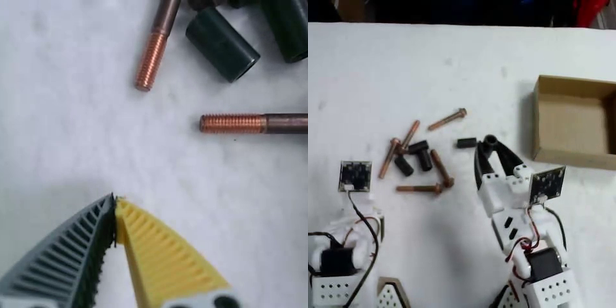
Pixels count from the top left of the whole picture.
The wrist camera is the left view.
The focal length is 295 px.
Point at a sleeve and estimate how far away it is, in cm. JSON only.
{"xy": [222, 44], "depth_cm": 12.9}
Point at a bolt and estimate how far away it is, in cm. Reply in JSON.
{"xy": [271, 122], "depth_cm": 13.0}
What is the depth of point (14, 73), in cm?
14.3
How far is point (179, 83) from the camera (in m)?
0.14
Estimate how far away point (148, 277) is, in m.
0.09
